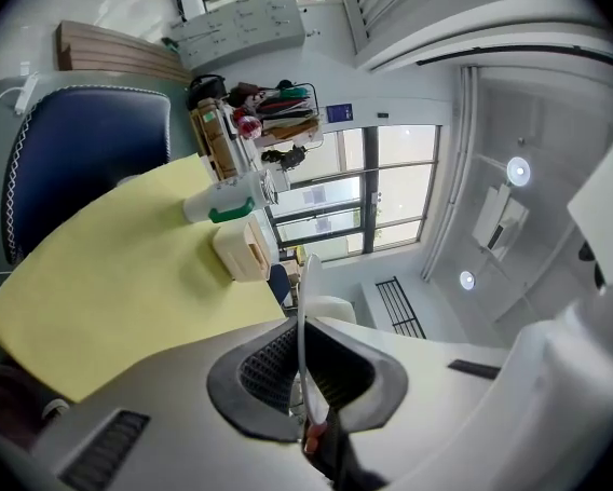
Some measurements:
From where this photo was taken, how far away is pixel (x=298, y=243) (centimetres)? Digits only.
442.2
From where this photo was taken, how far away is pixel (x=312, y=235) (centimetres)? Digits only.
436.9
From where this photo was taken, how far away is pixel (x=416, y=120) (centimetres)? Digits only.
245.7
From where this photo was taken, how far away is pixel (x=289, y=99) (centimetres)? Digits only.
180.2
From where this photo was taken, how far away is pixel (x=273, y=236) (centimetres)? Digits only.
406.2
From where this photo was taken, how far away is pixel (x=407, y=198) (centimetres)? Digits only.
391.2
